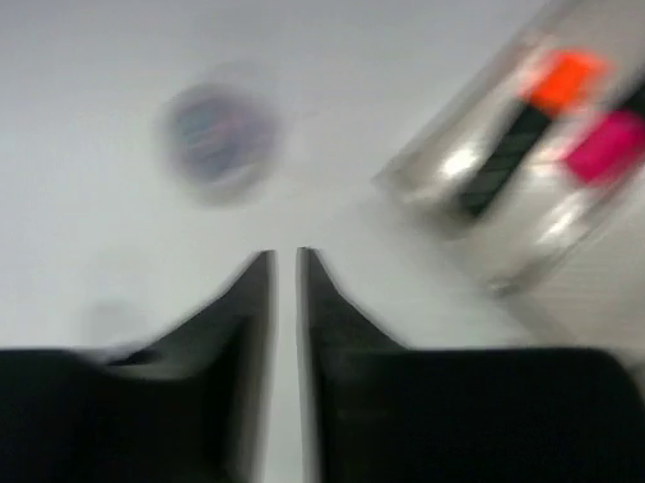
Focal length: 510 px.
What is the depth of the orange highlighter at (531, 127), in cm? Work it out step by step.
True span: about 11.0 cm
Endpoints: (466, 215), (587, 53)
Span in the image = sqrt((587 - 466)^2 + (215 - 53)^2) = 202 px
Distance = focal length * true span / span in the image = 510 * 11.0 / 202 = 27.8 cm
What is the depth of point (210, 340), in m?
0.083
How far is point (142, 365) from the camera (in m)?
0.069
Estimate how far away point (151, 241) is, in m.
0.347
